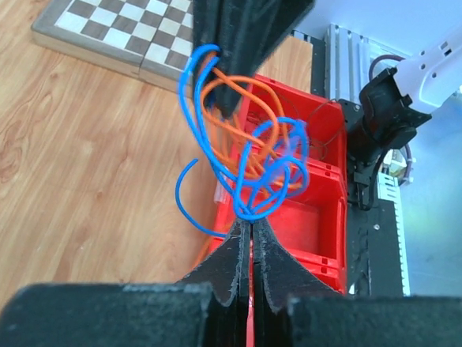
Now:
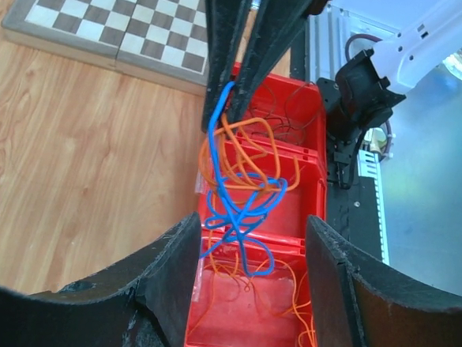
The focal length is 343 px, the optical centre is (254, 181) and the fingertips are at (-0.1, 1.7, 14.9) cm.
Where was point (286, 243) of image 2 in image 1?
[307, 260]
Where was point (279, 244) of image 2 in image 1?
[300, 260]
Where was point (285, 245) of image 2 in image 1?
[306, 262]
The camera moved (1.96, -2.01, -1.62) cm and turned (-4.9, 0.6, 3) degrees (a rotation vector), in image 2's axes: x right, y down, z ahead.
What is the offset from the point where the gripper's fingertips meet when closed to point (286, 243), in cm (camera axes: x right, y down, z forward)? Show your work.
Match in image 1: (307, 260)
Lens distortion: small
Corrected for the turn = (307, 260) rotated by (4.9, -0.6, -3) degrees = (306, 227)
Parallax in x = 306 - 286 = 20 px
Pixels from centre = 306 - 254 = 52 px
Depth = (focal length × move right - pixels from centre × move ahead) / parallax = (343 × 1.96 - 52 × (-1.62)) / 20 = (672.28 - (-84.24)) / 20 = 756.52 / 20 = 37.8 cm
Right of the camera = (x - centre x) × depth / focal length = (286 - 254) × 37.8 / 343 = 3.5 cm
Down from the camera = (y - centre y) × depth / focal length = (243 - 181) × 37.8 / 343 = 6.8 cm
From the fingertips = (right, down, depth) - fingertips = (3.5, 6.8, 37.8) - (-0.1, 1.7, 14.9) = (3.6, 5.1, 22.9) cm
Would the fingertips close on that exact spot? no
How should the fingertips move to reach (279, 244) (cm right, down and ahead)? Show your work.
Match in image 1: (300, 260)
Lens distortion: small
Corrected for the turn = (300, 260) rotated by (4.9, -0.6, -3) degrees = (299, 227)
Parallax in x = 299 - 279 = 20 px
Pixels from centre = 299 - 254 = 45 px
Depth = (focal length × move right - pixels from centre × move ahead) / parallax = (343 × 1.96 - 45 × (-1.62)) / 20 = (672.28 - (-72.9)) / 20 = 745.18 / 20 = 37.3 cm
Right of the camera = (x - centre x) × depth / focal length = (279 - 254) × 37.3 / 343 = 2.7 cm
Down from the camera = (y - centre y) × depth / focal length = (244 - 181) × 37.3 / 343 = 6.9 cm
From the fingertips = (right, down, depth) - fingertips = (2.7, 6.9, 37.3) - (-0.1, 1.7, 14.9) = (2.8, 5.2, 22.4) cm
Would the fingertips close on that exact spot? no
